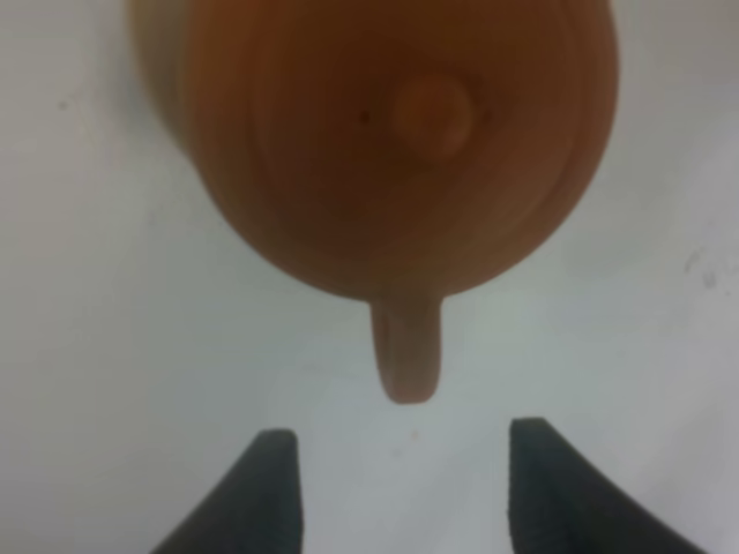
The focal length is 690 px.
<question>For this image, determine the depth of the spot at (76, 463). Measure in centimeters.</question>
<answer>21.5 centimeters.</answer>
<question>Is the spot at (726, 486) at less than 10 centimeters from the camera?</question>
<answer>nope</answer>
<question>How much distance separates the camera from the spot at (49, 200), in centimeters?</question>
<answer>About 17.5 centimeters.</answer>
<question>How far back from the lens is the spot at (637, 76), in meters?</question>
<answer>Its depth is about 0.180 meters.</answer>
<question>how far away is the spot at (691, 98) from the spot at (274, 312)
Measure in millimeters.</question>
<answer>About 126 millimeters, straight-line.</answer>
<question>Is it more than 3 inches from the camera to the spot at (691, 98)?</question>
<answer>yep</answer>
